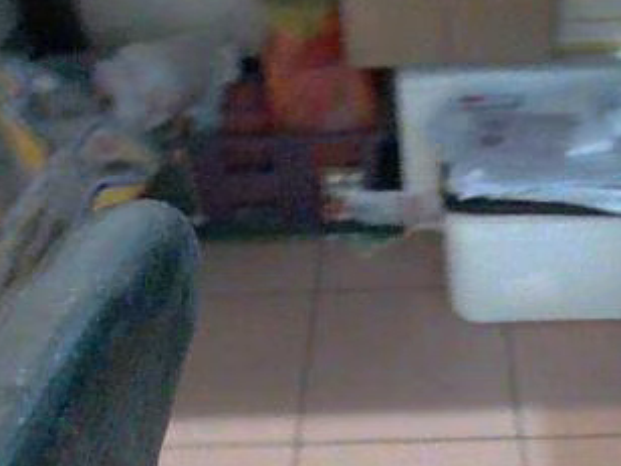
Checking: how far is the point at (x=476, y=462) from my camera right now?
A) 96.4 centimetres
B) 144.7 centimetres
A) 96.4 centimetres
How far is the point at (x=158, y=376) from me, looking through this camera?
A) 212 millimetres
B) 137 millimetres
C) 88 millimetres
C) 88 millimetres
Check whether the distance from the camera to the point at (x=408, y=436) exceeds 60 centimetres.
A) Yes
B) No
A) Yes
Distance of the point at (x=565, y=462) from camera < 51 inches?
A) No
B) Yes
B) Yes
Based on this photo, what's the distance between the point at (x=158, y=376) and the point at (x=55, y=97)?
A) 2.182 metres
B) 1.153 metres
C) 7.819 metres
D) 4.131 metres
B) 1.153 metres
